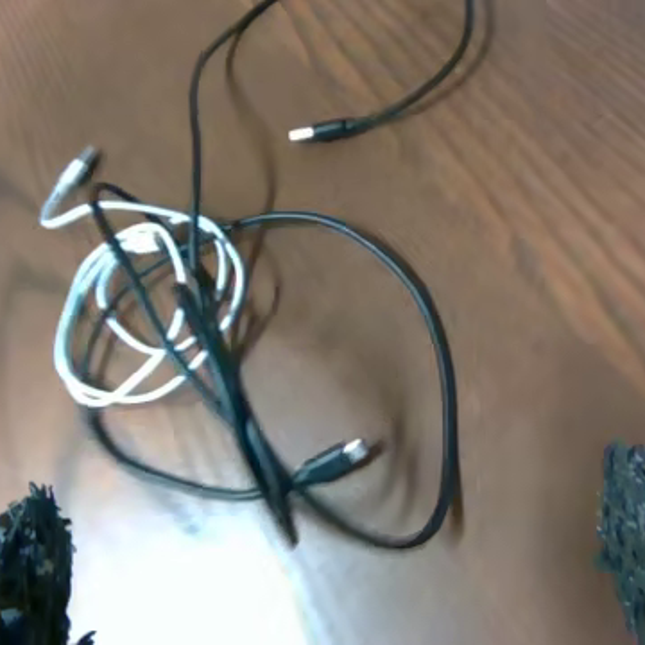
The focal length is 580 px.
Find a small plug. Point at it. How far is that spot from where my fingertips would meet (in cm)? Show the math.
Where the fingertips would meet: pixel (310, 532), depth ≈ 9.5 cm
Small plug: pixel (343, 457), depth ≈ 25.0 cm
Ahead = object depth - fingertip depth = 25.0 - 9.5 = 15.5 cm
Right of the fingertips ≈ 1.4 cm
Down from the fingertips ≈ 2.5 cm
Distance = sqrt(ahead^2 + right^2 + down^2) = sqrt(15.5^2 + 1.4^2 + 2.5^2) = 15.8 cm
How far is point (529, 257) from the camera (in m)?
0.27
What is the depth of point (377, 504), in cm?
24.2
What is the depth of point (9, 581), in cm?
8.0
